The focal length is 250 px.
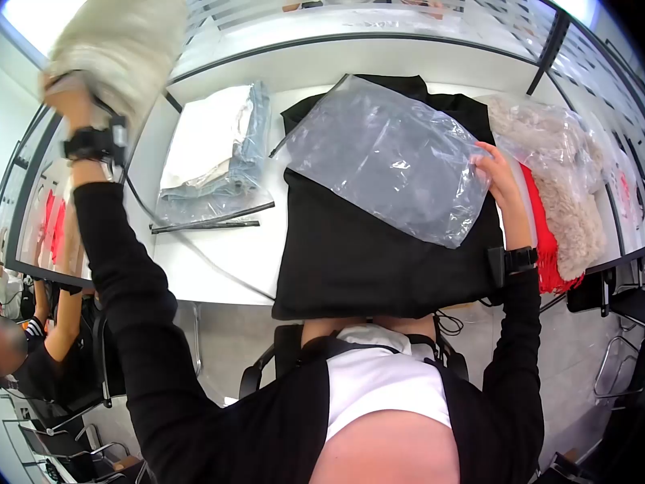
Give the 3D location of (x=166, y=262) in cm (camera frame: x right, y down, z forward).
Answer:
(-32.8, 4.5, 45.0)

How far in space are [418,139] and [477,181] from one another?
12.5cm

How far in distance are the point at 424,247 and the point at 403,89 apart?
1.097 ft

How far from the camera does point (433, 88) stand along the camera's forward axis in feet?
1.47

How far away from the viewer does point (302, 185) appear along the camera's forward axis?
1.399 feet

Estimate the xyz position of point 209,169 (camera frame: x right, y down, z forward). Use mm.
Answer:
(-199, -129, 395)

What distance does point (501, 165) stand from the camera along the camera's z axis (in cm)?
31.9

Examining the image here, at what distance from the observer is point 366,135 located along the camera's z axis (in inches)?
16.30

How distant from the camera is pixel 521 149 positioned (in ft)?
1.12

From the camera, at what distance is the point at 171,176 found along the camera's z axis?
402mm

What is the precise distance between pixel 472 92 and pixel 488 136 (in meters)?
0.14

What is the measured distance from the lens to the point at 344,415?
185 millimetres

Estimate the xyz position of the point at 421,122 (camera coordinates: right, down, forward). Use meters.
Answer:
(0.183, -0.213, 0.385)

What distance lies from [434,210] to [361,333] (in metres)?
0.27

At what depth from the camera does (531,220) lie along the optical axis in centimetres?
36.3

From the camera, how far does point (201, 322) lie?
42.48 inches
